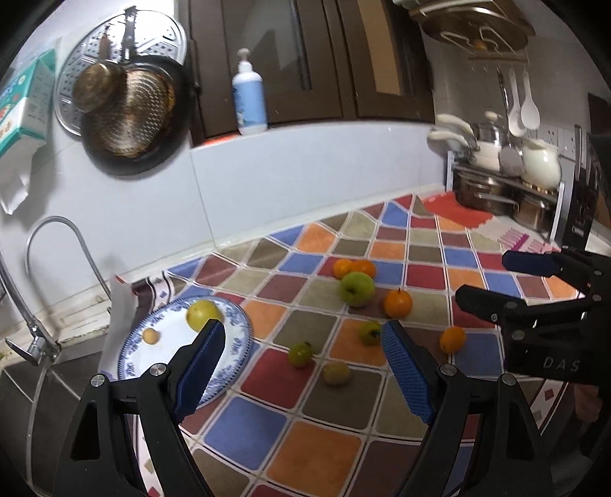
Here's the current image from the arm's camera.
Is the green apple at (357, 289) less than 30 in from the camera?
yes
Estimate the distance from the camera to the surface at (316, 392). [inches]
8.6
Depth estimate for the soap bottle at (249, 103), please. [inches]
14.5
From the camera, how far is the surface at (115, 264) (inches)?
14.8
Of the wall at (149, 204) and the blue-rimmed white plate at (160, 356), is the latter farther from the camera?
no
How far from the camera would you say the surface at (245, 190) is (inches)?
17.3
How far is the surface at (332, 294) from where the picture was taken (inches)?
14.0
